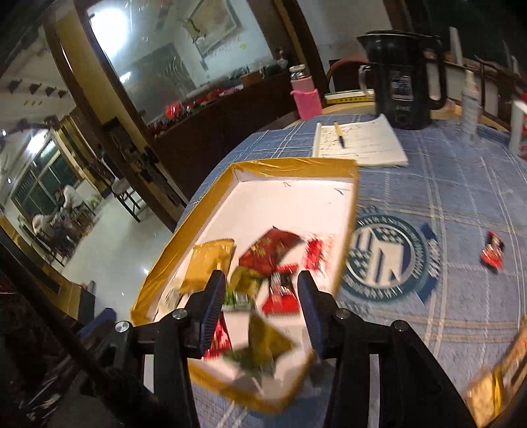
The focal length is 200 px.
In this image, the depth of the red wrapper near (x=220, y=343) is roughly 7.4 inches.
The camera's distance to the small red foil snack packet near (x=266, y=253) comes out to 8.6 inches.
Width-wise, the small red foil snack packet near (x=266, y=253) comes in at 1.4 inches.
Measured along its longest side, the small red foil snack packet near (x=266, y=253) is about 2.4 inches.
